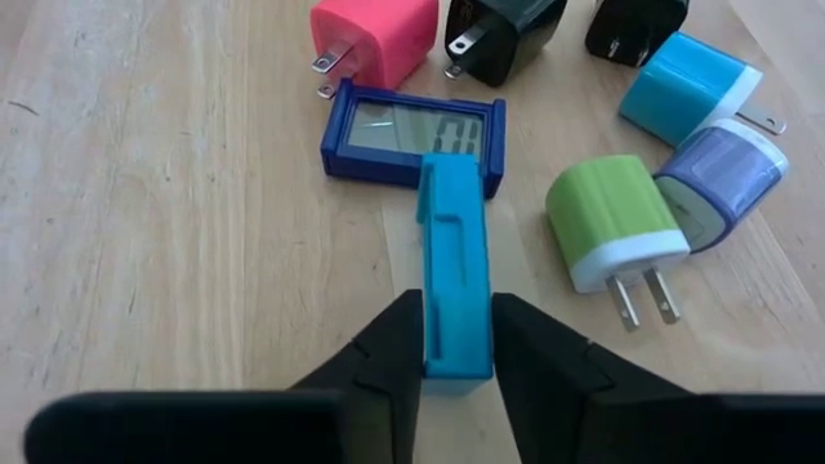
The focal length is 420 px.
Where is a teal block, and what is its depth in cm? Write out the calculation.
Pixel: (454, 245)
Edge pixels: (423, 274), (487, 271)
Apparent size = sqrt((487 - 423)**2 + (274 - 271)**2) = 64 px
Real size ~ 1.6 cm
Depth = focal length * real size / apparent size = 420 * 1.6 / 64 = 10.5 cm
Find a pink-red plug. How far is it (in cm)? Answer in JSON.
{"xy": [374, 36], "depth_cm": 14.1}
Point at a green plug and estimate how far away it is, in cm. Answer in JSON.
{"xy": [612, 226], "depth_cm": 11.7}
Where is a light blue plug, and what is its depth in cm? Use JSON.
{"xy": [682, 84], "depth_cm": 14.6}
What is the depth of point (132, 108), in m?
0.164
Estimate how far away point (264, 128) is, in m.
0.162
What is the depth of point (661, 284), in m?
0.122
